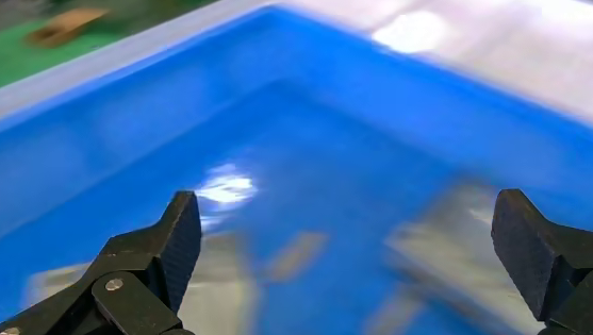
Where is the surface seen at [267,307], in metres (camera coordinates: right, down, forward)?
(-0.019, 0.095, 0.311)

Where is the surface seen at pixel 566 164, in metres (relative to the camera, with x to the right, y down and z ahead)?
(0.200, -0.002, 0.334)

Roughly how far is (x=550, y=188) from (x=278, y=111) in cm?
26.0

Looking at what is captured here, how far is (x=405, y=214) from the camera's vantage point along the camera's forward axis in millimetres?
362

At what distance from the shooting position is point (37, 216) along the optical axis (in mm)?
384

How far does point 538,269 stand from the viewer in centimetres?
12.5

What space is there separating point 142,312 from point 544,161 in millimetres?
334

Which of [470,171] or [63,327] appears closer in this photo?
[63,327]

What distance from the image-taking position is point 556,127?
0.329 m

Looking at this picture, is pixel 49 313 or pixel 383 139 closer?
pixel 49 313

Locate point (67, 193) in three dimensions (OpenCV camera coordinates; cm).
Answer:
(-19.3, 2.2, 39.7)

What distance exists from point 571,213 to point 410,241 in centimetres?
12.3

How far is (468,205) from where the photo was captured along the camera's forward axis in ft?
1.191

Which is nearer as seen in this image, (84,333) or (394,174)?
(84,333)

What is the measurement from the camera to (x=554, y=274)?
118 mm

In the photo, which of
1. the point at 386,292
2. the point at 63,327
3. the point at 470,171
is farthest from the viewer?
the point at 470,171

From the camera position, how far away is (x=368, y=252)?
33.9 centimetres

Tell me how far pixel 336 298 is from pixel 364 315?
0.073 feet

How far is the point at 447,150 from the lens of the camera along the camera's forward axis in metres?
0.409

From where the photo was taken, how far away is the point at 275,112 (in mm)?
475

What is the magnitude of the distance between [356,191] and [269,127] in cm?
12.1

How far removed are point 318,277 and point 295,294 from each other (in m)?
0.021

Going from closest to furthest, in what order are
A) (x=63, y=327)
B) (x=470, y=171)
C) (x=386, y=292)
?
(x=63, y=327) < (x=386, y=292) < (x=470, y=171)
